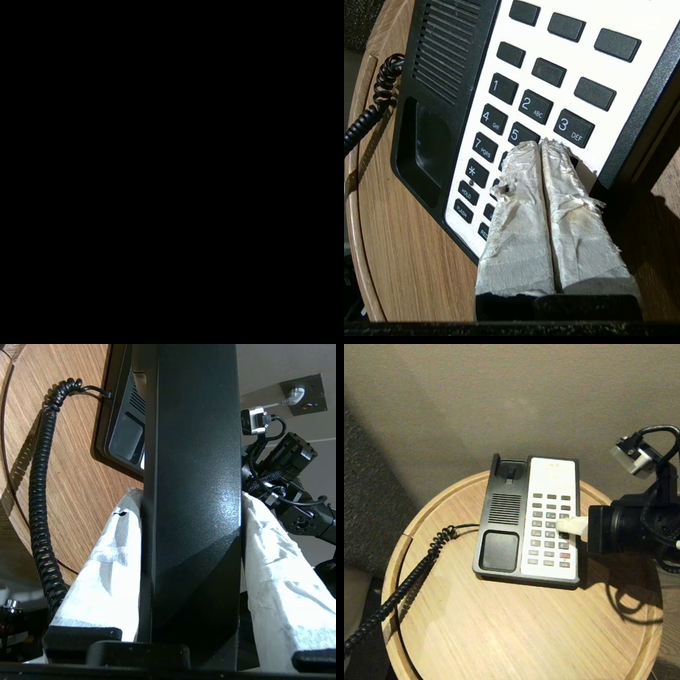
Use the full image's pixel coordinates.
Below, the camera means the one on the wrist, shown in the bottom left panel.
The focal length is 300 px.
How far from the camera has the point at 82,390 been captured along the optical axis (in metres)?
0.366

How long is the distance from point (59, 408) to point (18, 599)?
47.9 centimetres

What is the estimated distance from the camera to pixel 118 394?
15.33 inches

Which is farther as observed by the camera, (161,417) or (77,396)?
(77,396)

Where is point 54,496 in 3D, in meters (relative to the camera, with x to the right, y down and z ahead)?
(-0.130, -0.018, 0.350)

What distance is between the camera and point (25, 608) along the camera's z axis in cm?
66.0

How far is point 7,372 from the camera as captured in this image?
301 millimetres

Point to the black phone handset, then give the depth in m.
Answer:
[189, 437], 0.105 m

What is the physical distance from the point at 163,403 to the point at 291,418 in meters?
0.905

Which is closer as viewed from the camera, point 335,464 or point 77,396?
point 77,396

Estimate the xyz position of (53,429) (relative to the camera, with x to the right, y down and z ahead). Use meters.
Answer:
(-0.126, -0.090, 0.335)

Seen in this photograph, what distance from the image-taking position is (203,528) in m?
0.101

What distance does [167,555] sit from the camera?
0.098 meters

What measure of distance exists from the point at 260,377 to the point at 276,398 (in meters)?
0.103

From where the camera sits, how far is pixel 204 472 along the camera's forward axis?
0.104 m

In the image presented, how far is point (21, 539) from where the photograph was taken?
0.304 m

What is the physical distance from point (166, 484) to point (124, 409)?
1.047 feet

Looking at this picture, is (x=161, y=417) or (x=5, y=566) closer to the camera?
(x=161, y=417)
